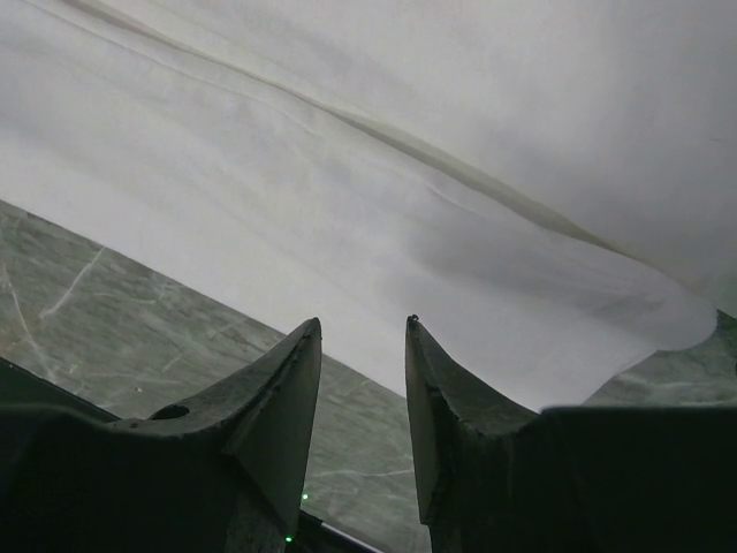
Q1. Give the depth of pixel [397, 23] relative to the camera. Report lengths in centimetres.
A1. 13.1 cm

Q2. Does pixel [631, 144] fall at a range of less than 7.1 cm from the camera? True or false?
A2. False

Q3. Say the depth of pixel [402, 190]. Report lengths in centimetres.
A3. 16.6 cm

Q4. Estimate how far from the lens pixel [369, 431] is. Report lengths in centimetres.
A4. 28.5 cm

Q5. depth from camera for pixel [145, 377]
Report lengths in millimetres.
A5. 323 mm

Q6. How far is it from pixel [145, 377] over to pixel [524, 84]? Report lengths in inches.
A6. 12.3 in

